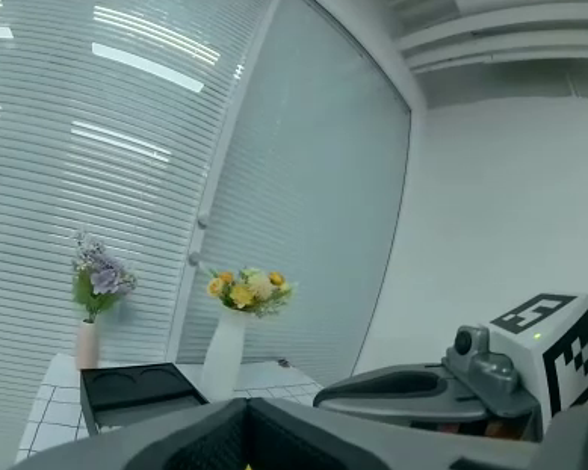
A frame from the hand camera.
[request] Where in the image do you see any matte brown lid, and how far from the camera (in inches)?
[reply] No matte brown lid in this image.
[request] What distance is there between the spot at pixel (162, 263) and the spot at pixel (73, 377)? No need to be exact.
[reply] Approximately 15 in.
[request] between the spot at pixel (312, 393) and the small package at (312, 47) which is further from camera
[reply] No small package in view.
[request] Locate any blinds with one point.
[reply] (59, 176)
